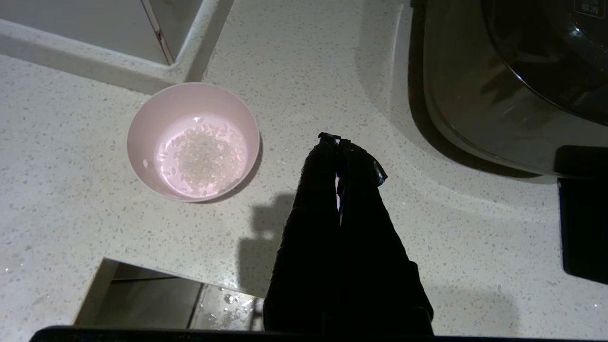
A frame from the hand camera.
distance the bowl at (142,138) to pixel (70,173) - 3.2in
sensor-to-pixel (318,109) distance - 15.3in
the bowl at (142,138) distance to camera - 12.3in
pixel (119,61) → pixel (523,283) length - 19.4in
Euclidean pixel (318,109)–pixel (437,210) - 7.4in
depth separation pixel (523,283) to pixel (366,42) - 3.0in
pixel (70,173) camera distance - 12.2in
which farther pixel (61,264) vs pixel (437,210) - pixel (437,210)
